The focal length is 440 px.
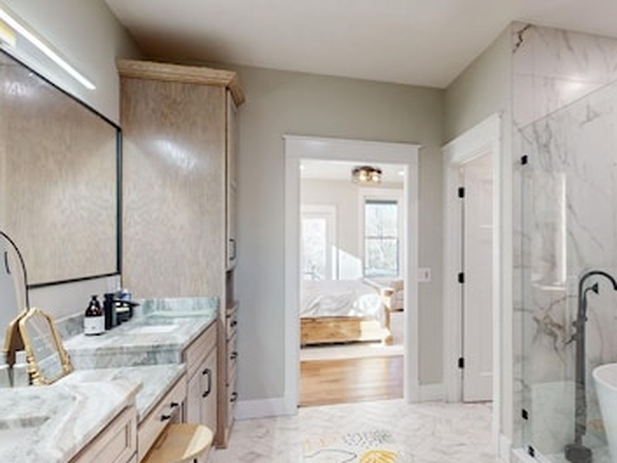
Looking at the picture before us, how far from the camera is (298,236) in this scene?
3.58 meters

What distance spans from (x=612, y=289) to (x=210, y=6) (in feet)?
9.53

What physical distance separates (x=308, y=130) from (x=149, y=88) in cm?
111

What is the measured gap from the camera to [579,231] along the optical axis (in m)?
2.46

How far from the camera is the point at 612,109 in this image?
240 cm

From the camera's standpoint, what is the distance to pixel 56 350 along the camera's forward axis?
2051 mm

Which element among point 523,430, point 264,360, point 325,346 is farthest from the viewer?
point 325,346

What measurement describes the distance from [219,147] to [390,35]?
1340mm

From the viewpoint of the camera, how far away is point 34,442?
3.85 feet

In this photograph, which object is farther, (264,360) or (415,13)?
(264,360)

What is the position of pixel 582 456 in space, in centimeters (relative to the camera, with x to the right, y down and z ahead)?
(155, 129, 222)

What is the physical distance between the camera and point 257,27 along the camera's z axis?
298 centimetres

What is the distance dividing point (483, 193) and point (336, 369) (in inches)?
92.5

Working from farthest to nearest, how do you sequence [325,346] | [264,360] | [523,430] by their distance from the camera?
[325,346]
[264,360]
[523,430]

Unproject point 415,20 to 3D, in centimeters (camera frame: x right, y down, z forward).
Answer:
(67, -128, 266)

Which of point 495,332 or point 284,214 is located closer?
point 495,332

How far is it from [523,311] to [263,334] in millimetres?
1972

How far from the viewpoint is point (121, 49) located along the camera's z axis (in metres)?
3.13

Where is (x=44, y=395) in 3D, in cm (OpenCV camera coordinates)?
(-77, 50, 154)

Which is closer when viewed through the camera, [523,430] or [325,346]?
[523,430]

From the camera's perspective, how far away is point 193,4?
280cm

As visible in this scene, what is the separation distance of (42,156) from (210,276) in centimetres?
114

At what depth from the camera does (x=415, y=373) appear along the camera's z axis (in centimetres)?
358
